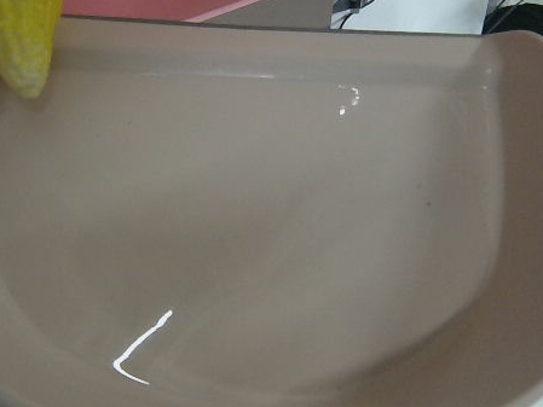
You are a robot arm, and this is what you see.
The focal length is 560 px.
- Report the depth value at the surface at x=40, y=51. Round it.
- Approximately 20 centimetres.
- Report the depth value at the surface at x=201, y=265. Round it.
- Approximately 21 centimetres.
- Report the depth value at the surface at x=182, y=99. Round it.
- Approximately 23 centimetres.
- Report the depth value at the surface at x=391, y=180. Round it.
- Approximately 23 centimetres.
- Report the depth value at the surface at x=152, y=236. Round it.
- Approximately 22 centimetres.
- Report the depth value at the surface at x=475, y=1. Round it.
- Approximately 110 centimetres.
